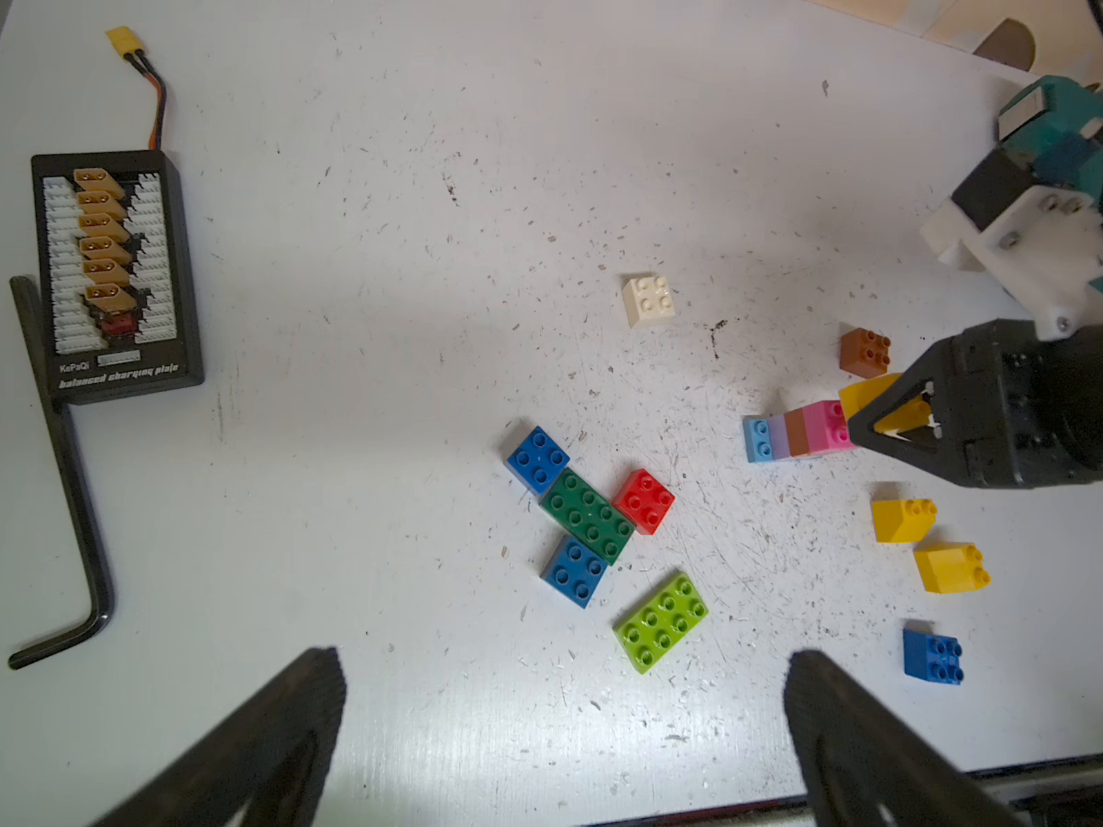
Which way, right or left in the image, would the hex key at (67, 639) be shoved if the dark green long brick at (596, 524) were pushed straight into it?
Options: right | left
Answer: left
If every pixel's x is replaced by image width minus x, does the hex key at (67, 639) then sit to the right or left of the square blue brick at (536, 460)?
Options: left | right
Answer: right
Reading the photo as a north-up map, which of the hex key at (67, 639) or the square blue brick at (536, 460) would you reach first when walking in from its northern edge?
Options: the square blue brick | the hex key
Answer: the square blue brick
